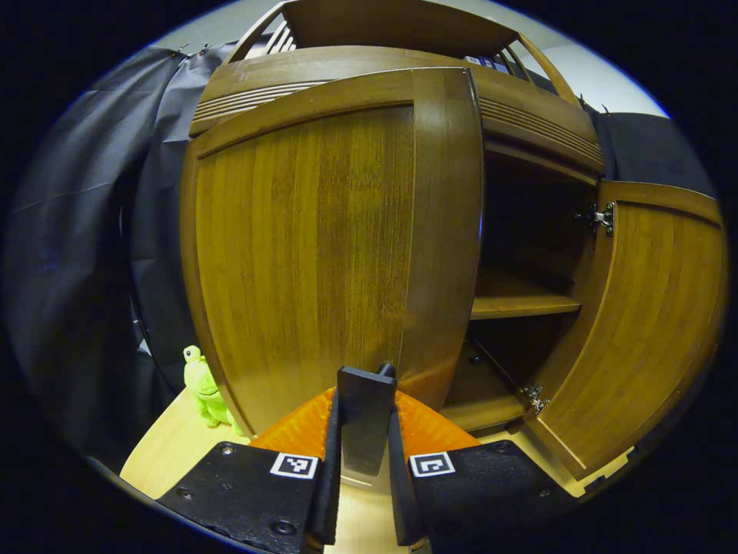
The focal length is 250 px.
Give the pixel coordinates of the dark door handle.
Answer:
(365,418)

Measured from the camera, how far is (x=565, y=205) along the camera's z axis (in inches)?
11.24

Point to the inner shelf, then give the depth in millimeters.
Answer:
(520, 306), 260 millimeters

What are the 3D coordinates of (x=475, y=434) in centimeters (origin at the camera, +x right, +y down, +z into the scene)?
(22.2, 36.7, 37.4)

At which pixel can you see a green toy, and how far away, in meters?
[203,385], 0.332 meters

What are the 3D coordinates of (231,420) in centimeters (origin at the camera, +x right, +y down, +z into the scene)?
(-26.6, 31.9, 34.8)

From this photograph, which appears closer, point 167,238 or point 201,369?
point 201,369

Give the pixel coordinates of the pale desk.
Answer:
[171,453]

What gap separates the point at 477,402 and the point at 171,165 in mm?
949

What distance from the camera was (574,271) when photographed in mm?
278

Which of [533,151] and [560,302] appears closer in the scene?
[533,151]

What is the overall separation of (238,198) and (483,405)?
53.7 centimetres

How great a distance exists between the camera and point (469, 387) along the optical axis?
452 mm

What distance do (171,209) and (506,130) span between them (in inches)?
27.50

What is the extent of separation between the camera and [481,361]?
54.0 cm

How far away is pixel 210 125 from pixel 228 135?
0.202 feet

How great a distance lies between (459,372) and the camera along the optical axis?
510 mm

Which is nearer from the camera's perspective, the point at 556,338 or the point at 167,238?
the point at 556,338

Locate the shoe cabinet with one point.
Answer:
[532,115]

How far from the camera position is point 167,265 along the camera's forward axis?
482 millimetres

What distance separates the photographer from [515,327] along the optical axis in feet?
1.476

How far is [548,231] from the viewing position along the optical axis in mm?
339
